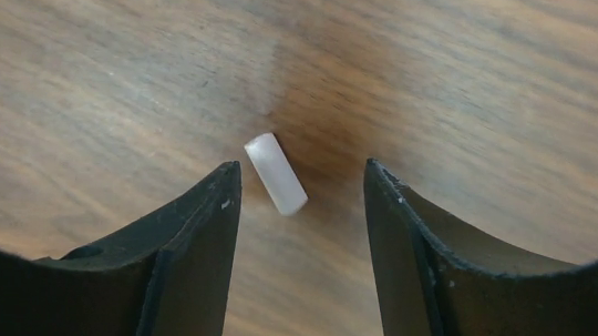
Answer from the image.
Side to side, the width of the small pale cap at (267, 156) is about 1.3 centimetres.
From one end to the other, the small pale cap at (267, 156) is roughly 3.4 centimetres.
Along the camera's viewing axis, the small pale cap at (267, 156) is 16.6 centimetres out.
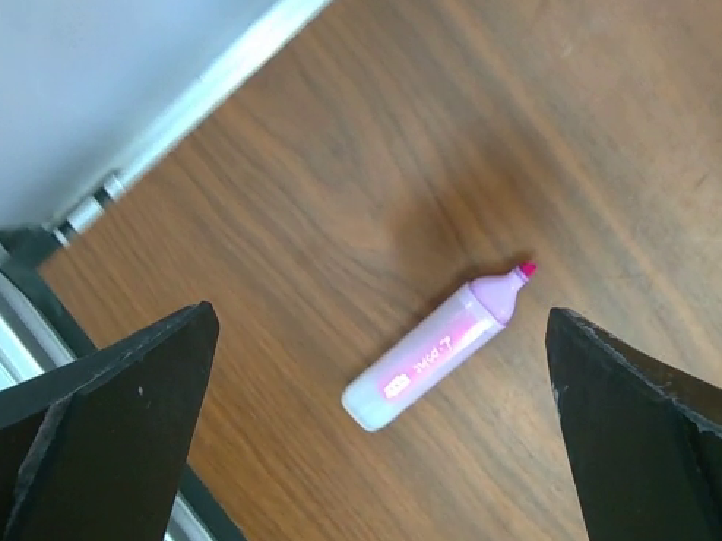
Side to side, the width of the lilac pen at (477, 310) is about 2.4 centimetres.
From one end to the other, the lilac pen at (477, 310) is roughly 10.2 centimetres.
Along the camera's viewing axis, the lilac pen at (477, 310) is 23.0 centimetres out.
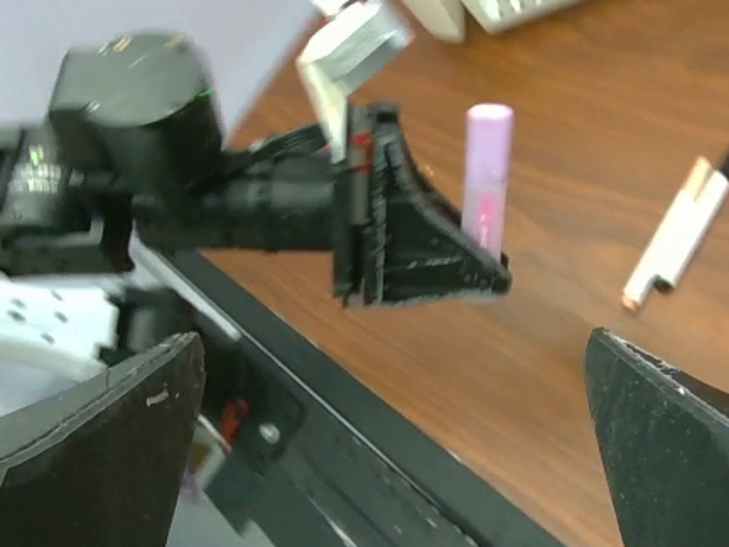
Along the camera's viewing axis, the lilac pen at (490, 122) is 34.1 centimetres out.
